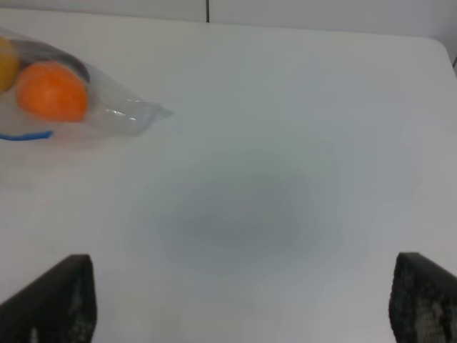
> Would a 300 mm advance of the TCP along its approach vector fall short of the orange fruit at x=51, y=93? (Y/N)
Y
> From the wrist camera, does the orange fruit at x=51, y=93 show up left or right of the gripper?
Left
